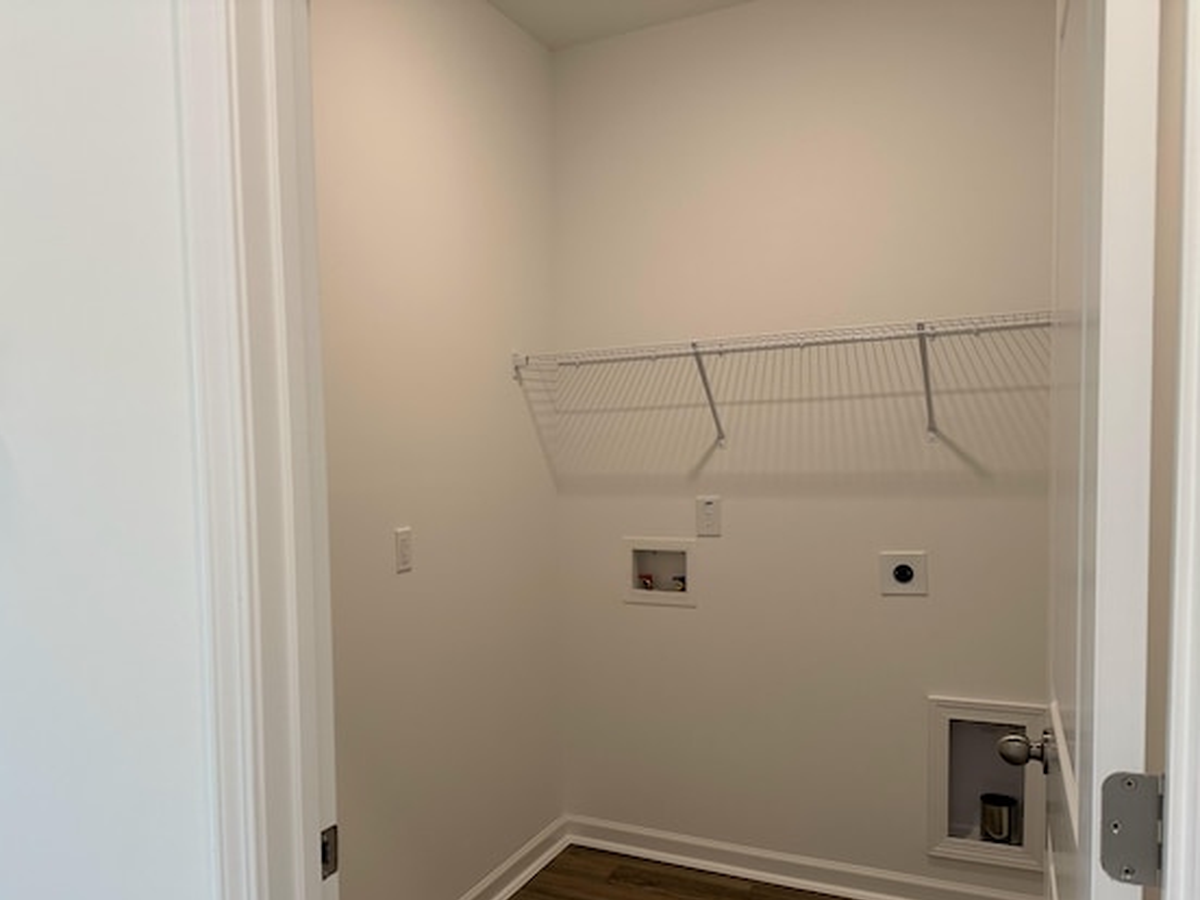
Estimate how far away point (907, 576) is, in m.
2.801
